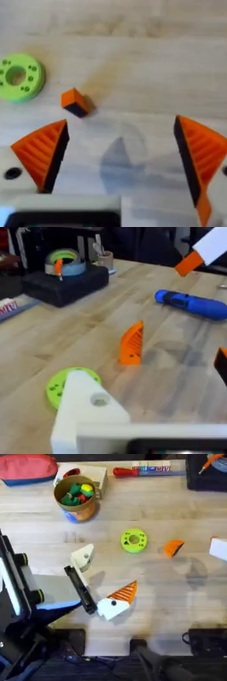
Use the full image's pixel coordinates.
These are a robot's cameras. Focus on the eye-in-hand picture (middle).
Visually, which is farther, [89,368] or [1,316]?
[1,316]

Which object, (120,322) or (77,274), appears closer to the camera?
(120,322)

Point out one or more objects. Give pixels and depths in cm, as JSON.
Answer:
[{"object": "blue screwdriver", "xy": [194, 304], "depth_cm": 59.2}, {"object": "wedge", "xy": [132, 344], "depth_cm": 42.1}, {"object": "bare white holder", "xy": [85, 410], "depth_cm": 10.1}]

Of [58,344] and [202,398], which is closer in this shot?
[202,398]

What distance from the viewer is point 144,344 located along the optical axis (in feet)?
1.656

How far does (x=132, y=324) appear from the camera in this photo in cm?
57.4

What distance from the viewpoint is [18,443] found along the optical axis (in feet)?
1.023

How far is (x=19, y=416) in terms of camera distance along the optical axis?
1.143 ft

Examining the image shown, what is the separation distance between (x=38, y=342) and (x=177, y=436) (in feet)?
1.538

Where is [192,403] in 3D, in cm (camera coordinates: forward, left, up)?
(36.8, -12.7, -10.2)

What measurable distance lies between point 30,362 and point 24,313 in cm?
22.0

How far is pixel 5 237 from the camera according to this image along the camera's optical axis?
3319mm

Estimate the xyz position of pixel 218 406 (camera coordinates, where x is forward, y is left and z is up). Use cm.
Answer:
(36.3, -16.8, -10.5)

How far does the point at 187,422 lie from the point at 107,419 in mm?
284

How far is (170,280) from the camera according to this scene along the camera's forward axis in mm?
832

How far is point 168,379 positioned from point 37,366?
0.249 meters

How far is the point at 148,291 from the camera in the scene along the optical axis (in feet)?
2.461

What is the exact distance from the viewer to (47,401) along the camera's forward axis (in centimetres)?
37.2
